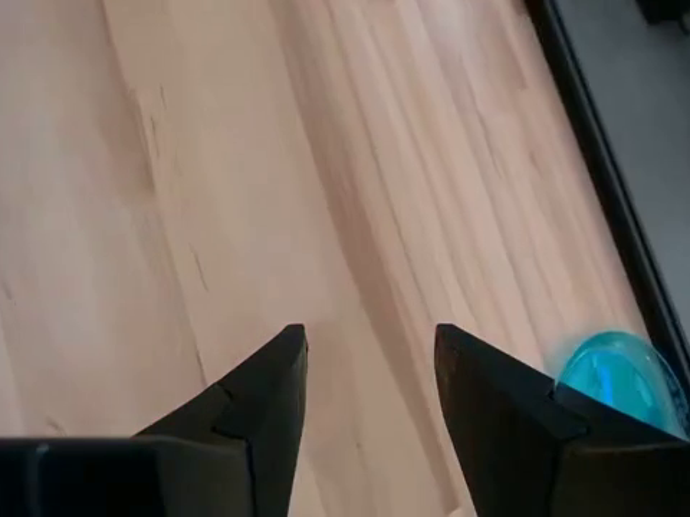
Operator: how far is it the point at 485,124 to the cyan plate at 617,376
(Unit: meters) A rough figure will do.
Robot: 0.25 metres
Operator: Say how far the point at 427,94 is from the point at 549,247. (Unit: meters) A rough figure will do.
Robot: 0.17 metres
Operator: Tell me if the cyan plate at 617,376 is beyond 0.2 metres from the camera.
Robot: yep
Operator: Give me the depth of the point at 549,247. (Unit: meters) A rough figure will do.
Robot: 0.41 metres
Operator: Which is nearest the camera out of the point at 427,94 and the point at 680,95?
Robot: the point at 427,94
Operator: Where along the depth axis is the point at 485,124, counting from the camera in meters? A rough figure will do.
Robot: 0.41 metres
